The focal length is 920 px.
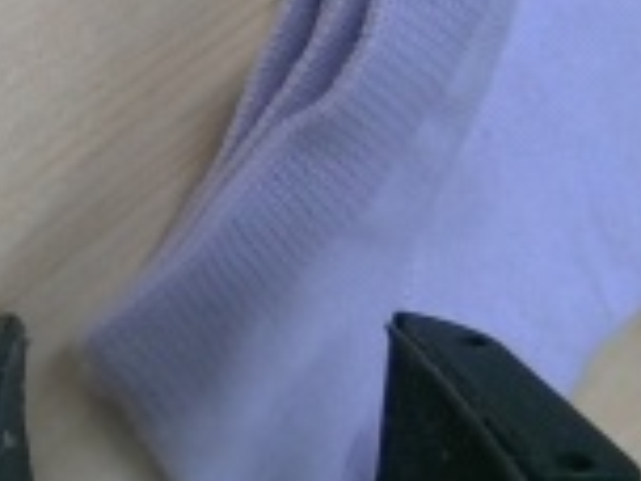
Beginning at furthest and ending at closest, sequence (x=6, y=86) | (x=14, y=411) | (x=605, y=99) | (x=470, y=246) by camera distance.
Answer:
(x=605, y=99) > (x=470, y=246) > (x=6, y=86) > (x=14, y=411)

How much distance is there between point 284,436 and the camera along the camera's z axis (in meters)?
0.127

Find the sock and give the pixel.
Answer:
(491, 94)

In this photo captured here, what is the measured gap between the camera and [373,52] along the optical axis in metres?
0.125

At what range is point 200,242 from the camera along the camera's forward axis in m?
0.116

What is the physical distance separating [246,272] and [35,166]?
0.101 feet

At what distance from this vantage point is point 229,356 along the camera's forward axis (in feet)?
0.392

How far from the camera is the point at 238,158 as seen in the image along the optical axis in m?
0.126

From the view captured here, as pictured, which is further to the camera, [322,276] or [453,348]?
[322,276]

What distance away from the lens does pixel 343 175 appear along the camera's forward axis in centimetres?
12.3

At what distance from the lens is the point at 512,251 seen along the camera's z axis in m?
0.159

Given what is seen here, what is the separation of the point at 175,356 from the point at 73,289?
16 millimetres

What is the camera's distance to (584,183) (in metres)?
0.170

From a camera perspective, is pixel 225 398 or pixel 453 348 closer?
pixel 453 348

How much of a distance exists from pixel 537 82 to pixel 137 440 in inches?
3.67

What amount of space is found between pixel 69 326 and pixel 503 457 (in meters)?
0.061

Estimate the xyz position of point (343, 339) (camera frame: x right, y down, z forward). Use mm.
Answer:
(3, 13, 122)

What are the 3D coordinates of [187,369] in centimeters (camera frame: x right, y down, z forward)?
(-1.7, 1.7, 11.8)
